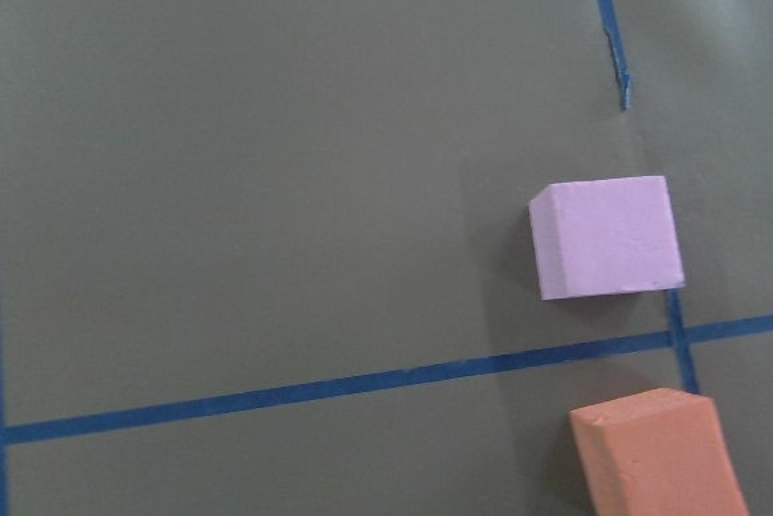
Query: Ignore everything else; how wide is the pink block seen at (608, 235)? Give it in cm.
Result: 8.0 centimetres
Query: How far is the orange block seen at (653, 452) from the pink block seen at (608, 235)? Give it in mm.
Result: 108 millimetres
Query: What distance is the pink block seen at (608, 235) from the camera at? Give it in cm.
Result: 32.4 centimetres
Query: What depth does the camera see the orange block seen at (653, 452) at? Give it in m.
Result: 0.302 metres
